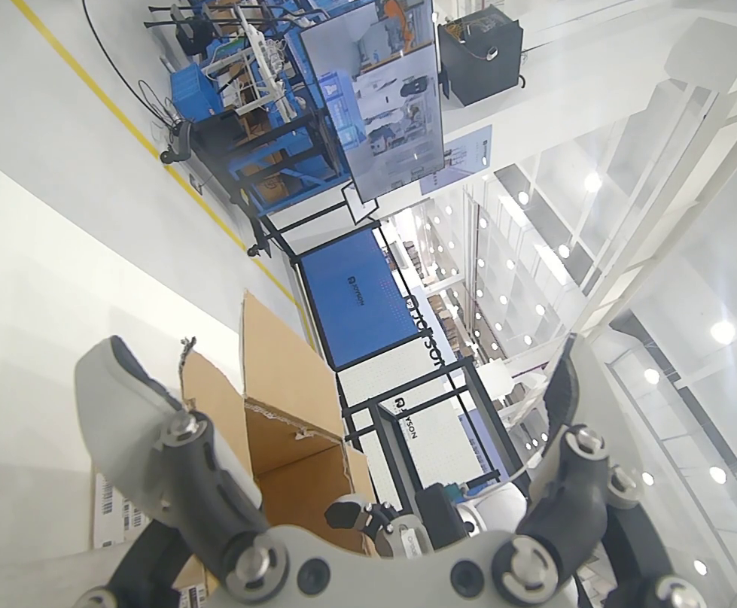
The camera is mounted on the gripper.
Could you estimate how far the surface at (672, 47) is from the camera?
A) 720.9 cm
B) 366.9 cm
B)
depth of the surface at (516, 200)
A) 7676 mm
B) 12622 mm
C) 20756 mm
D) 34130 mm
A)
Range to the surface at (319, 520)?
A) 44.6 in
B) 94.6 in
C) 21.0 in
C)
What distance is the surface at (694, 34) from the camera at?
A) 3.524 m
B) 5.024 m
A)
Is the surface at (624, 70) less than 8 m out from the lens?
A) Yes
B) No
A)
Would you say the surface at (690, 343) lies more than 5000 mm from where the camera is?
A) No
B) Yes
B)
